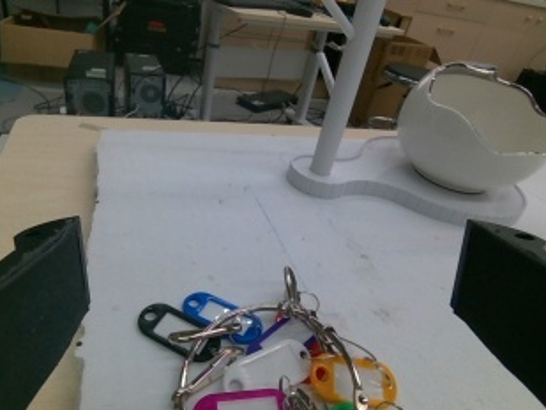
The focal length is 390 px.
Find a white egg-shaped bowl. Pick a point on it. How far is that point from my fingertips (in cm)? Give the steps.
Where the fingertips would meet: pixel (264, 237), depth ≈ 11.4 cm
White egg-shaped bowl: pixel (479, 136), depth ≈ 31.8 cm
Forward = object depth − fingertip depth = 31.8 − 11.4 = 20.4 cm
Right of the fingertips ≈ 19.8 cm
Down from the fingertips ≈ -7.0 cm
Distance = √(forward² + right² + down²) = √(20.4² + 19.8² + (-7.0)²) = 29.3 cm
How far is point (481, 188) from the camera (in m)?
0.352
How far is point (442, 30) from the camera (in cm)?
264.3
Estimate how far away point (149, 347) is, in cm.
19.7
